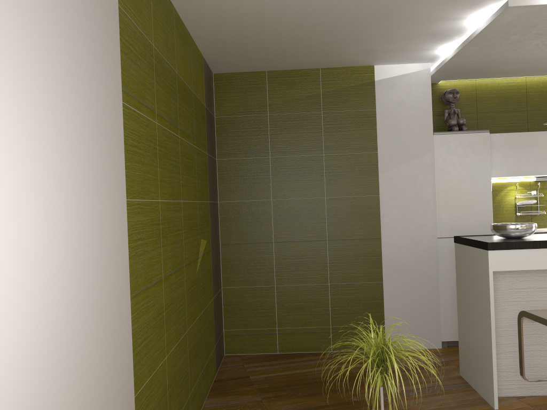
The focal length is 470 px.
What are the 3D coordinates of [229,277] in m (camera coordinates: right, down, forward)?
(-0.42, 0.71, 4.62)

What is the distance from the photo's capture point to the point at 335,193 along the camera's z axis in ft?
15.0

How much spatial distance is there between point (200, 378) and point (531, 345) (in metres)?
2.39

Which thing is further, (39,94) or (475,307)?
(475,307)

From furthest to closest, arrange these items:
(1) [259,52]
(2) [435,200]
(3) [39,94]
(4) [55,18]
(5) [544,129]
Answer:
(5) [544,129]
(2) [435,200]
(1) [259,52]
(4) [55,18]
(3) [39,94]

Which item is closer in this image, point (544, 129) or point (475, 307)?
point (475, 307)

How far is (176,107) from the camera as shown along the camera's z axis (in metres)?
2.99

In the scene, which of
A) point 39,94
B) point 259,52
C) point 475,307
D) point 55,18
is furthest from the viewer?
point 259,52

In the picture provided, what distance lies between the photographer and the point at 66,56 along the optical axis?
1505mm

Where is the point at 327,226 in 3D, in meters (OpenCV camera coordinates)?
(0.52, 0.20, 4.59)

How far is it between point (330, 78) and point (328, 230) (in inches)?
57.8

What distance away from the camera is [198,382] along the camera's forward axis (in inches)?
131

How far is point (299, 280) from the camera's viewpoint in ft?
15.1

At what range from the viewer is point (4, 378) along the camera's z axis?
1.12 metres

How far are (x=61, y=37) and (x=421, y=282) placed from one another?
12.9ft

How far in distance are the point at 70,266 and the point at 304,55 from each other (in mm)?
3226

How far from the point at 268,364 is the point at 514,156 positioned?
10.2 ft

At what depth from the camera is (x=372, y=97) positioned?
4.57m

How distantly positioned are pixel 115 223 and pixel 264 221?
2787 millimetres

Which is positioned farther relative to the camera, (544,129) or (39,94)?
(544,129)

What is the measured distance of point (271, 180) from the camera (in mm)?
4603

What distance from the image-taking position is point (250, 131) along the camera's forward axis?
4.61 meters

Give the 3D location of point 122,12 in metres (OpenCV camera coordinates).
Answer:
(-0.65, -0.84, 2.05)
